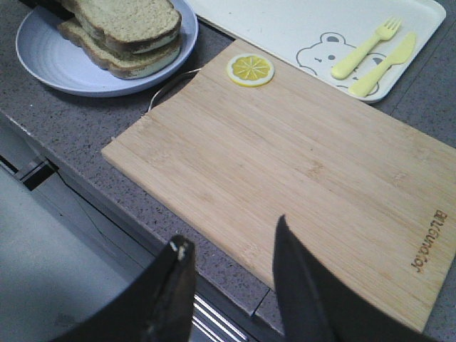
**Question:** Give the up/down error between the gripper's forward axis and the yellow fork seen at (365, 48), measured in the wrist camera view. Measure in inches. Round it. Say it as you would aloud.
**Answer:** up by two inches

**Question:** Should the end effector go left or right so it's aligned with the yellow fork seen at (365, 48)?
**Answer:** right

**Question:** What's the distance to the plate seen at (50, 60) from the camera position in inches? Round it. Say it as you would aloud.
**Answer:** eighteen inches

